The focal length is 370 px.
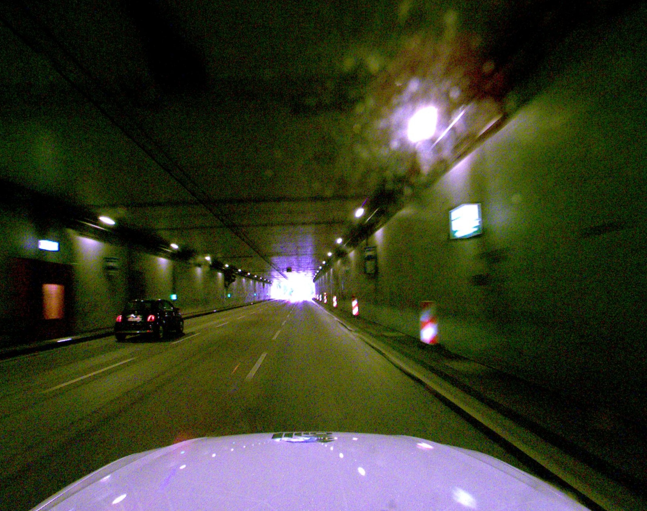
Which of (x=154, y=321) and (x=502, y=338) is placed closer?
(x=502, y=338)

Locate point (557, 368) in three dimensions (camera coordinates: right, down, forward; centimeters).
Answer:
(313, 152, 510)

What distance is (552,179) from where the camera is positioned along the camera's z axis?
5318 millimetres

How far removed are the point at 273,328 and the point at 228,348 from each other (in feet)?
20.8

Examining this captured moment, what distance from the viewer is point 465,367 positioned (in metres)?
6.78

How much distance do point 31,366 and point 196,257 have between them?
2448cm

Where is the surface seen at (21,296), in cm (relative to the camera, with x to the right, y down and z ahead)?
(-954, 125, 1094)

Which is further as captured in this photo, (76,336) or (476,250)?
(76,336)

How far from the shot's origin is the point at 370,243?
18.5m

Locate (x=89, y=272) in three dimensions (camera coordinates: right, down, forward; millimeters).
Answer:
(-10061, 732, 15207)

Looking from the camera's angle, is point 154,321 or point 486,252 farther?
point 154,321

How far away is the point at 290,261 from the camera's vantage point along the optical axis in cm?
4084

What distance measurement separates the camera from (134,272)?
1904cm

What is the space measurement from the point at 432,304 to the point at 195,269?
84.1 feet

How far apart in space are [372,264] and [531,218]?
11080 mm

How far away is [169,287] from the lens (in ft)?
80.3

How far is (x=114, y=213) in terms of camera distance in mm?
14791

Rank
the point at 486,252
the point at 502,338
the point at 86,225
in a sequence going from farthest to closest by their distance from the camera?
the point at 86,225, the point at 486,252, the point at 502,338

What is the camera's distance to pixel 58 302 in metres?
12.4

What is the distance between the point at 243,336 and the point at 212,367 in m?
6.26

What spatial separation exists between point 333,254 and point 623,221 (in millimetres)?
31834

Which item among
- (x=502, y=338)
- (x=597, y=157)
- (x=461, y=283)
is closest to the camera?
(x=597, y=157)

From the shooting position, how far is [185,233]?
2050 cm
